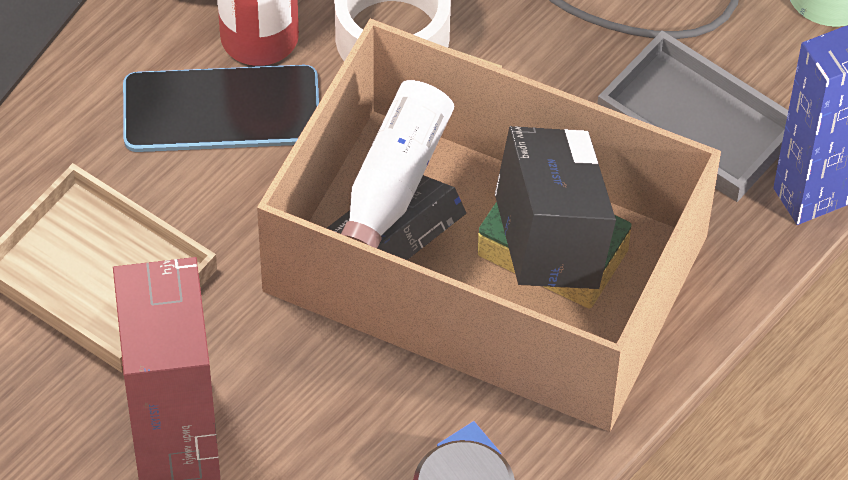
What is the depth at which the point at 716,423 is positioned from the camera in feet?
10.682

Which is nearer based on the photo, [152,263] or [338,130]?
[152,263]

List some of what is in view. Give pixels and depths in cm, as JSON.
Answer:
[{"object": "bottle", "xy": [397, 160], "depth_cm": 231.4}]

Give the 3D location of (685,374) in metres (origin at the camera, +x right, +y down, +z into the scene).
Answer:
(0.204, 0.105, 2.338)

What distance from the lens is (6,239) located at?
237.4cm

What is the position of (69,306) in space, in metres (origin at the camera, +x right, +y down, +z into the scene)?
(-0.280, 0.053, 2.362)

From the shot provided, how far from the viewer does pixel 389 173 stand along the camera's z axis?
2309mm

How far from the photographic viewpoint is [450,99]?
234.5cm

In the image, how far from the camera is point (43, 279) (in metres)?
2.375

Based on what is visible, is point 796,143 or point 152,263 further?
point 796,143

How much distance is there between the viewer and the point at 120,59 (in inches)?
98.39

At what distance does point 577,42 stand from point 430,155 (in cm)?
23.9

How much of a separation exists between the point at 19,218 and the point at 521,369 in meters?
0.424

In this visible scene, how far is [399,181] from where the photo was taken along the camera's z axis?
2.311 metres

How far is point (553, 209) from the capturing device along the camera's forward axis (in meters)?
2.241

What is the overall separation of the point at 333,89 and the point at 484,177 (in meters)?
0.169

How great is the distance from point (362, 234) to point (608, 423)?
0.239 metres
